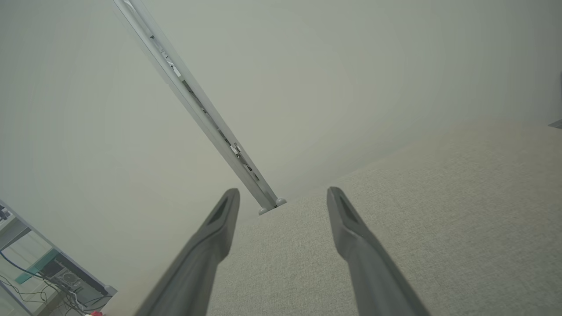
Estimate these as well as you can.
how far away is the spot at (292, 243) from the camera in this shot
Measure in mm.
344 mm
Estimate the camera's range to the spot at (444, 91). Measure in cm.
60.0 cm
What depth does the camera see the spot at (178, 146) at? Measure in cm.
72.4 cm
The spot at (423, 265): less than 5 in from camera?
No
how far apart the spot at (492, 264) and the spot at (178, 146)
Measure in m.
0.776 m
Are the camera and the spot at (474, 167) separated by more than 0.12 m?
Yes
